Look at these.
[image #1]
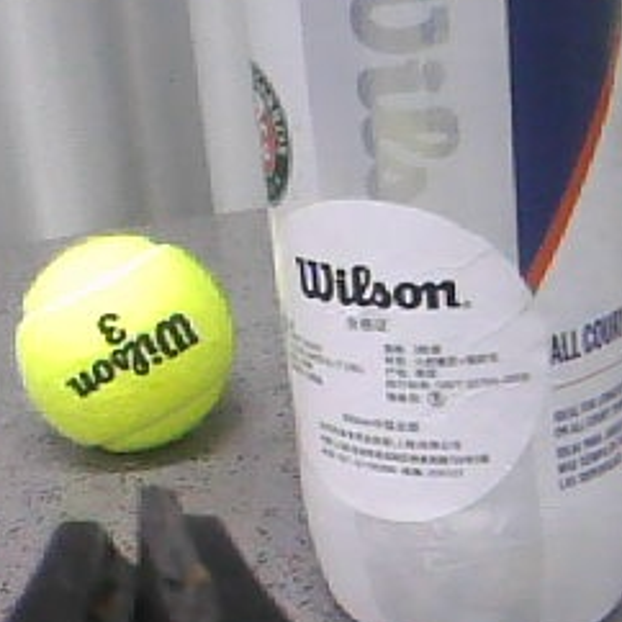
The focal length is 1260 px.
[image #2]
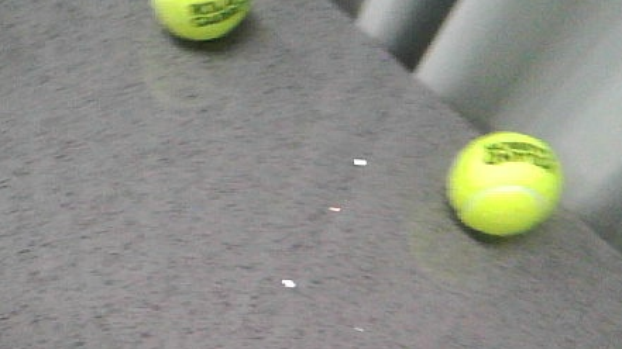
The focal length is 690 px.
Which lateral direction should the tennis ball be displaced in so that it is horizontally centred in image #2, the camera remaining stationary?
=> left
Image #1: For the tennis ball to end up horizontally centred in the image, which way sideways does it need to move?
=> right
